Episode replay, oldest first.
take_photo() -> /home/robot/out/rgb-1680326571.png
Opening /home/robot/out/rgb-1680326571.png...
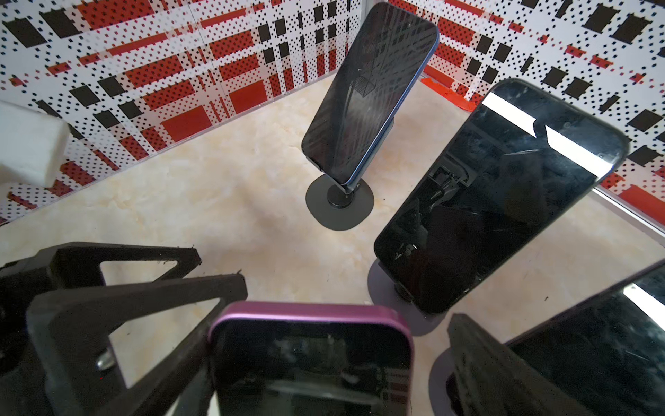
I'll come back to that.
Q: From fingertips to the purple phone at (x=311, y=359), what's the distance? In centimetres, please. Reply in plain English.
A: Looks like 1.8 cm.
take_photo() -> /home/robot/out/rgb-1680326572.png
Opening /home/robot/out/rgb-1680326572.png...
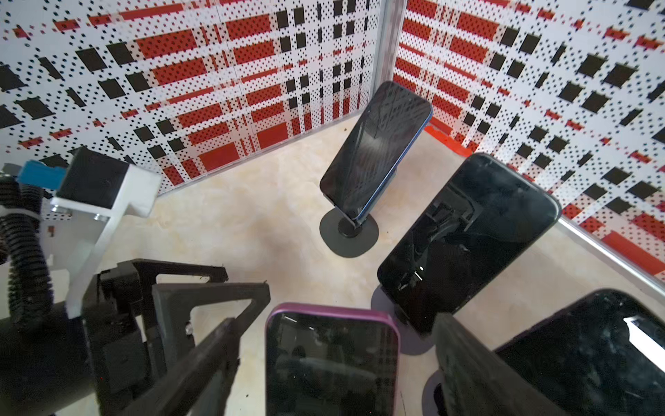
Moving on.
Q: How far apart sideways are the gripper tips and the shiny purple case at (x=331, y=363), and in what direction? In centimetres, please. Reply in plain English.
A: Something like 0.2 cm left.
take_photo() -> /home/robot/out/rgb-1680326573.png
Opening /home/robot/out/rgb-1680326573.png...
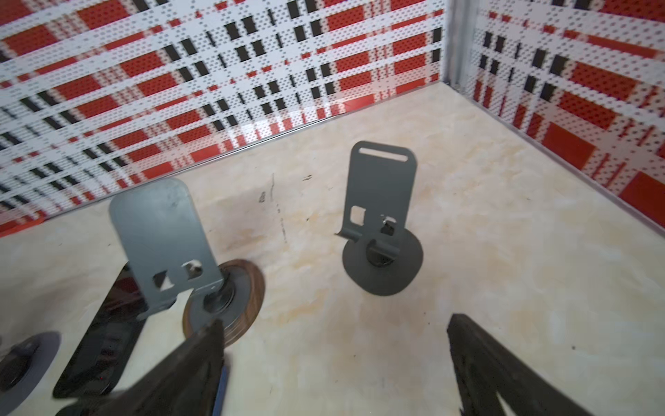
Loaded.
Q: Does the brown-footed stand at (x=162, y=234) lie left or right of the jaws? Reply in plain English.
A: Should be left.
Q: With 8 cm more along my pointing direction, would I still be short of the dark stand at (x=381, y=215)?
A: yes
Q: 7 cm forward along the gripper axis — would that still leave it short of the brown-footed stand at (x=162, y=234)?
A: yes
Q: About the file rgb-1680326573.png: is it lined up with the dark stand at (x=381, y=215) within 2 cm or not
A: no
